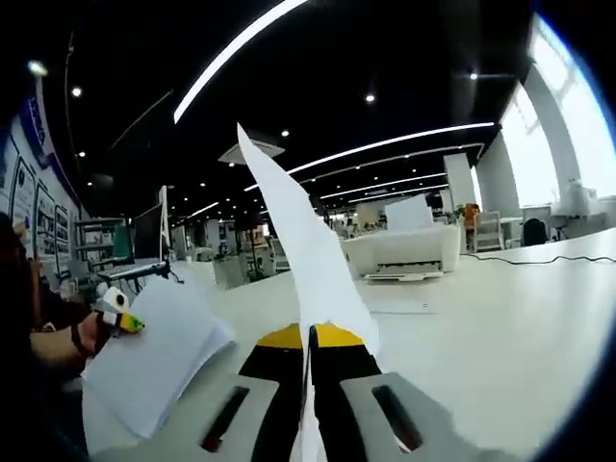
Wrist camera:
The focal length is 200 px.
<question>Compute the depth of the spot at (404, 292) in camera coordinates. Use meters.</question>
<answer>About 0.491 meters.</answer>
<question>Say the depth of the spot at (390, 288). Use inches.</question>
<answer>About 21.7 inches.</answer>
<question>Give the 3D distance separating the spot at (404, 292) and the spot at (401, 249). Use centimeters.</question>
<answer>About 20.6 centimeters.</answer>
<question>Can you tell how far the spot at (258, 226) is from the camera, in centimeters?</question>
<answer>About 505.4 centimeters.</answer>
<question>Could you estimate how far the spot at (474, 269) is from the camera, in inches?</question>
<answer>About 19.8 inches.</answer>
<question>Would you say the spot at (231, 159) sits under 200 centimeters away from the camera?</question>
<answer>No.</answer>
